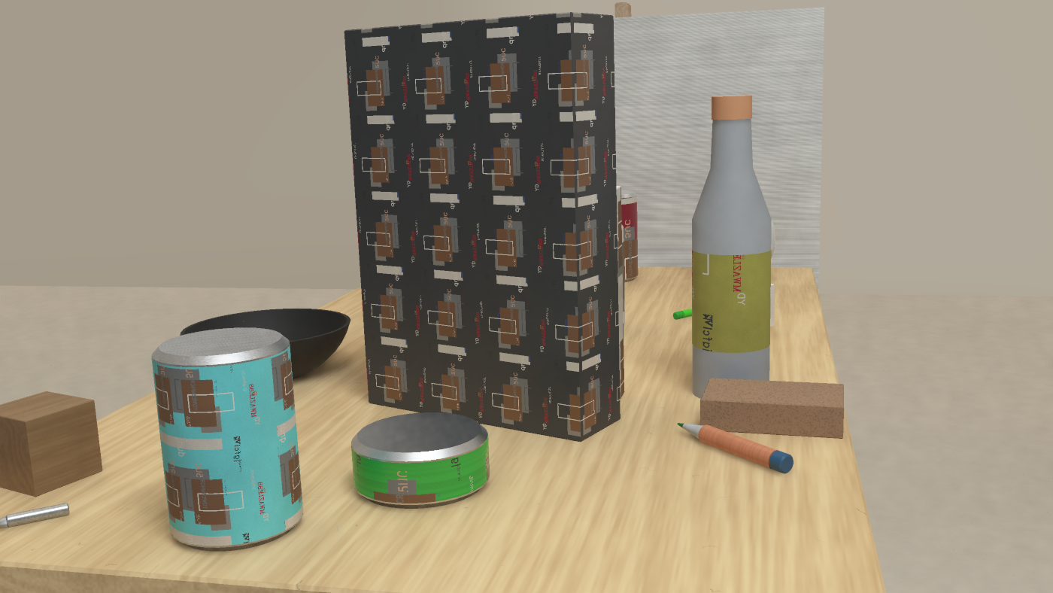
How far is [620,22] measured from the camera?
1404 millimetres

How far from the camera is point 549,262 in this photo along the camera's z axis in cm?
71.1

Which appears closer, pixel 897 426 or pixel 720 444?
pixel 720 444

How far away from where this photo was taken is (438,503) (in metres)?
0.62

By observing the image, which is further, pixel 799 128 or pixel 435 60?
pixel 799 128

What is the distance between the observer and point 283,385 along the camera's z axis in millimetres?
575

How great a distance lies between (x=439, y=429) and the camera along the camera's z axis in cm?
65.2

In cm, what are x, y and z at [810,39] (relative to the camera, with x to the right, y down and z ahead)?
(36.9, -33.3, 135.4)

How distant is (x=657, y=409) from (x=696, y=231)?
0.14 metres

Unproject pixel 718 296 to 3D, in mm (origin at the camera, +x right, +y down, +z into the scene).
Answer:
(145, 0, 786)

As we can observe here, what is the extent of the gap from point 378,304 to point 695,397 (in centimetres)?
25.7

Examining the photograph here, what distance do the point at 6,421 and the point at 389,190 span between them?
301 millimetres

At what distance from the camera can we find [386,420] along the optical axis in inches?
26.53

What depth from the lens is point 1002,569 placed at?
2.32 m

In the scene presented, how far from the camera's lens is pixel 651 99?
141.5 centimetres

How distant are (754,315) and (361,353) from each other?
0.39m

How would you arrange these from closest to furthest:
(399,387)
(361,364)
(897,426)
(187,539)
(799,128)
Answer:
(187,539)
(399,387)
(361,364)
(799,128)
(897,426)
